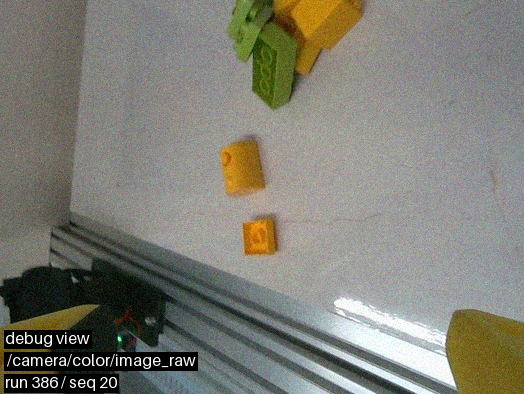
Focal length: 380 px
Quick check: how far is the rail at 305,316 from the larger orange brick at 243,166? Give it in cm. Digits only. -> 14.4
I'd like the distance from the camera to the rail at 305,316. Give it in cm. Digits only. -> 32.9
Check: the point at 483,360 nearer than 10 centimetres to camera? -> yes
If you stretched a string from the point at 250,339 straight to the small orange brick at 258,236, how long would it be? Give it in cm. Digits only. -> 10.8
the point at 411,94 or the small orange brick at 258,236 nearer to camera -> point at 411,94
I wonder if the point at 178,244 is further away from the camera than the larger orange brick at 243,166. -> yes
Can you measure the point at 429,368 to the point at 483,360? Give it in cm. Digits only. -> 20.8
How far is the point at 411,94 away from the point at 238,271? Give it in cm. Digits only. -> 22.9
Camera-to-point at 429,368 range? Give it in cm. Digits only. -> 25.5
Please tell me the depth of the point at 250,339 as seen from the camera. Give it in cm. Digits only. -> 37.8
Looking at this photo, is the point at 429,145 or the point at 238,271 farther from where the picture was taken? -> point at 238,271
